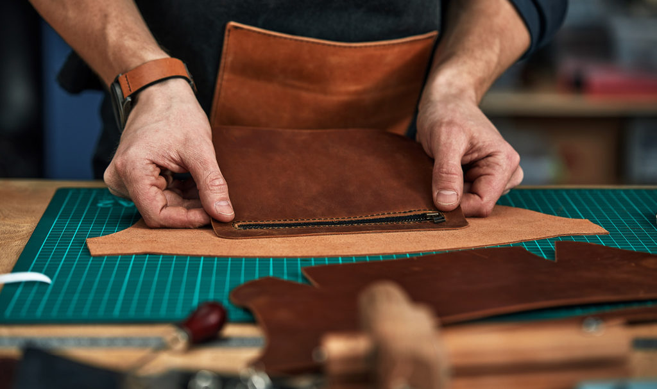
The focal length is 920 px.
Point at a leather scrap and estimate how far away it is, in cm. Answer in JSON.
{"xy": [343, 245], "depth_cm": 67.6}
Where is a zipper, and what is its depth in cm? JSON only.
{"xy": [347, 221], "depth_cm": 70.7}
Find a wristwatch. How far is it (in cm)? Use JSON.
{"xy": [142, 82], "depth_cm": 73.7}
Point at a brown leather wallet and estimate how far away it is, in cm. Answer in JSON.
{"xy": [326, 184], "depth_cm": 72.9}
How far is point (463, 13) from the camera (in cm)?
91.2
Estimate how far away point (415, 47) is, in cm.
86.0
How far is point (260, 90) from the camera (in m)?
0.830
